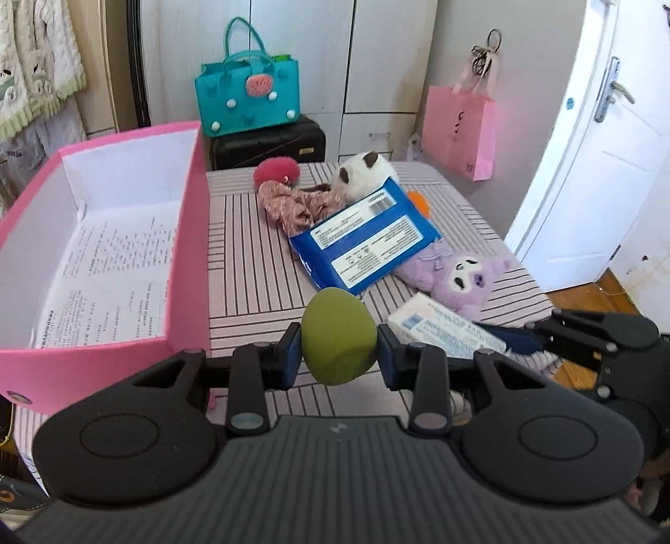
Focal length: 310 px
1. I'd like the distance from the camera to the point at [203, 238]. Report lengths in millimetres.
290
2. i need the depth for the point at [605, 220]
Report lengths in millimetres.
939
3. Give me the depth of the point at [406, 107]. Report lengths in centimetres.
117.8
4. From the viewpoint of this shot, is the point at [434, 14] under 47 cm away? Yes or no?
No.
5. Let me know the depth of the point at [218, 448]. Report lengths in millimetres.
51
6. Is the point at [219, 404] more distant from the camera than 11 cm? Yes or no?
Yes.
